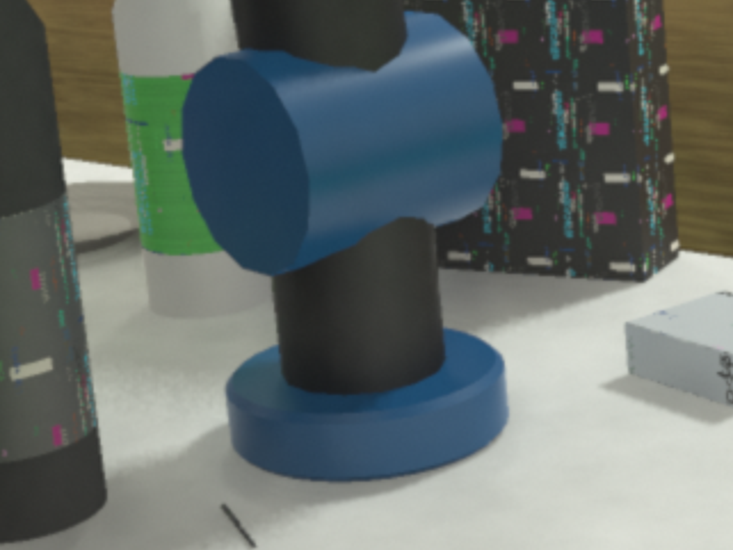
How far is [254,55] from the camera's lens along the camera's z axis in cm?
105.7

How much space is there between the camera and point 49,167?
3.374ft

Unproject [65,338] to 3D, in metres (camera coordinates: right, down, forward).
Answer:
(-0.140, 0.030, 1.047)

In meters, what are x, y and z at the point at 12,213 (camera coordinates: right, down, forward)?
(-0.160, -0.028, 1.015)

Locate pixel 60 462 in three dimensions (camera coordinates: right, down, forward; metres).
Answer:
(-0.143, 0.087, 1.053)

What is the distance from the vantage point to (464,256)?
1401mm

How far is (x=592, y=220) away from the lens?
1.349 m

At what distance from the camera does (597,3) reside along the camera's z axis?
130.5cm

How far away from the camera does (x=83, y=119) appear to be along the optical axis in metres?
2.141

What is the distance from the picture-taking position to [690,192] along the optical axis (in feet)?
5.460

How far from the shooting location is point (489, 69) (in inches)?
53.26

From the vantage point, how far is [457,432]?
1.089 meters

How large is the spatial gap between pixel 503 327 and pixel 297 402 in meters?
0.225
